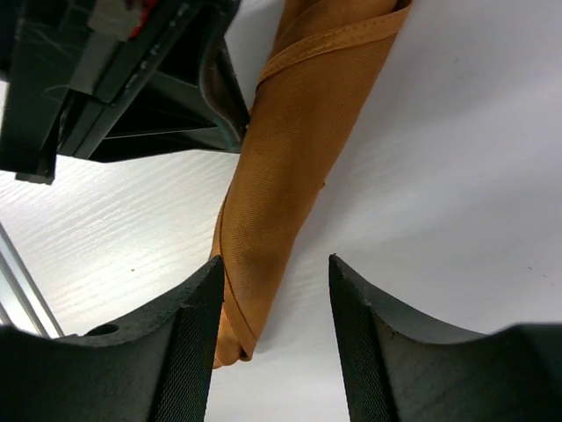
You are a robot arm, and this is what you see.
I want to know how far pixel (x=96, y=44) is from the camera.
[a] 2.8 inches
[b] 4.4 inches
a

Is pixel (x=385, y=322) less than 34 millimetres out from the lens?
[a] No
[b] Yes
a

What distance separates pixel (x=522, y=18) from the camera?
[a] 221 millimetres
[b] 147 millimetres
b

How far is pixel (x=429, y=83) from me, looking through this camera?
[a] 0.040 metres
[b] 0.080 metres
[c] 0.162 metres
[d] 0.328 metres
c

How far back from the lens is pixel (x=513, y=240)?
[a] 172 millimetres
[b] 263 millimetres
a

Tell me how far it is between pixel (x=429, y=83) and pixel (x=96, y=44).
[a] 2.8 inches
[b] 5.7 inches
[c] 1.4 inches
b

